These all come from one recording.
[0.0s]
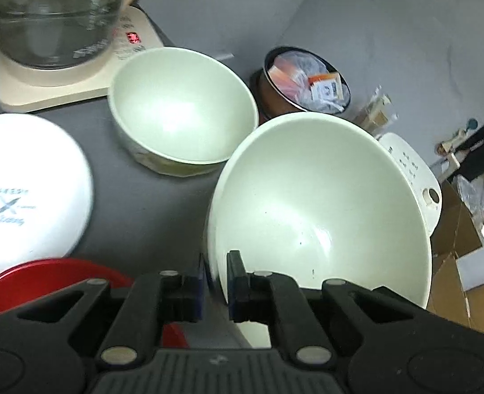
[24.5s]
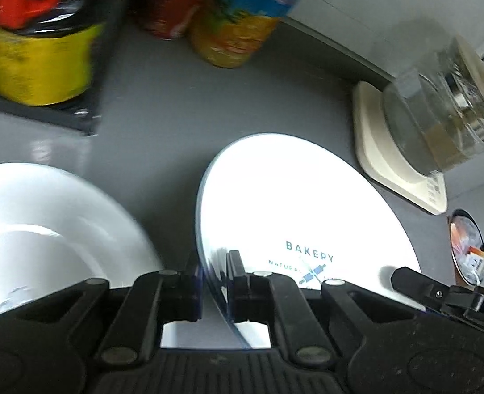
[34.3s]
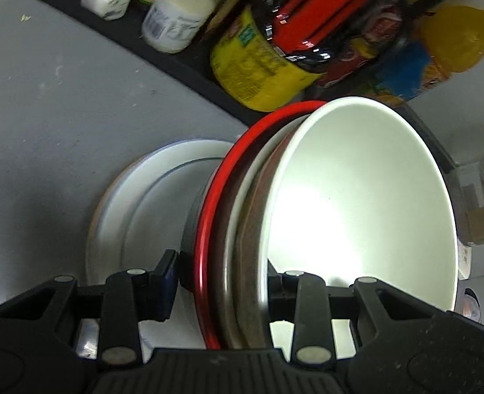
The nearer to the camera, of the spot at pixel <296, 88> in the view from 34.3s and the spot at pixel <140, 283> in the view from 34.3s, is the spot at pixel <140, 283> in the view from 34.3s.
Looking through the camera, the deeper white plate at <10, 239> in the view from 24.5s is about 7.5 inches away.
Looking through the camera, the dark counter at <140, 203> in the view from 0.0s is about 12.6 inches away.
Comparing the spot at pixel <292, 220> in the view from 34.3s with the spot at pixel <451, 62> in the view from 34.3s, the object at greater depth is the spot at pixel <451, 62> in the view from 34.3s.
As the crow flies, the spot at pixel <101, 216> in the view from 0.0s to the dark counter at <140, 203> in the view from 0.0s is 1.7 inches.
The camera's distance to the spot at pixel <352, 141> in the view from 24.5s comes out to 17.1 inches.
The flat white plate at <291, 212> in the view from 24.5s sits 7.9 inches from the camera.
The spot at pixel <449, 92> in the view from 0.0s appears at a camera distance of 26.0 inches.
